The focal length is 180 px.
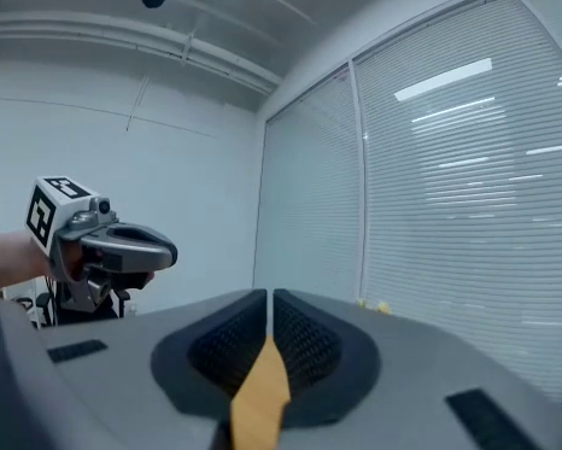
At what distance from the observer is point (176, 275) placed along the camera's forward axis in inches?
59.27

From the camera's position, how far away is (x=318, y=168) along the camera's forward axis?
1168 millimetres

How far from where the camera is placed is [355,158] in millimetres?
950

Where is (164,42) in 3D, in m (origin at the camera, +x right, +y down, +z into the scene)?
(-1.015, -1.570, 0.926)

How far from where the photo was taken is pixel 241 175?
6.009 ft

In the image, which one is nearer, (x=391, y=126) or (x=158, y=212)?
(x=391, y=126)

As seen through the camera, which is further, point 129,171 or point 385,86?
point 129,171

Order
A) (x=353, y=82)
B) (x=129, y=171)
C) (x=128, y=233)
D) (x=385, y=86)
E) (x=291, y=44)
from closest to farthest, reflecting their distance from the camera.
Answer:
(x=128, y=233), (x=385, y=86), (x=353, y=82), (x=129, y=171), (x=291, y=44)

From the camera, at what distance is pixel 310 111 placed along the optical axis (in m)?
1.24

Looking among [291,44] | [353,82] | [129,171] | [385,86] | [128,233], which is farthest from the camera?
[291,44]

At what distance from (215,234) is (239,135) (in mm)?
1115

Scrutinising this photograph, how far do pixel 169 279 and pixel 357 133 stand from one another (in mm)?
1859

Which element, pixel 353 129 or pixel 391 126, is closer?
pixel 391 126

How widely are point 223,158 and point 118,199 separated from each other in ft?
3.55

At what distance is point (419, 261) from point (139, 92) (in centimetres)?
256.6

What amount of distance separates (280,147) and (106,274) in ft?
5.18

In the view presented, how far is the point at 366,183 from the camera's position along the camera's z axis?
0.90m

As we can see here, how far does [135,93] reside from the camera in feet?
3.95

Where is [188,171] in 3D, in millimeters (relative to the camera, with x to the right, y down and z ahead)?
(-883, -493, 1554)

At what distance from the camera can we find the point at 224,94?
1.74 m

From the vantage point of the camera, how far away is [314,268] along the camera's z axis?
117.0 centimetres

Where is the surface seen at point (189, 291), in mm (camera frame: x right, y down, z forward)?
(-839, 642, 1565)

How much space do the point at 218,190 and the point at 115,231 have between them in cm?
162.3
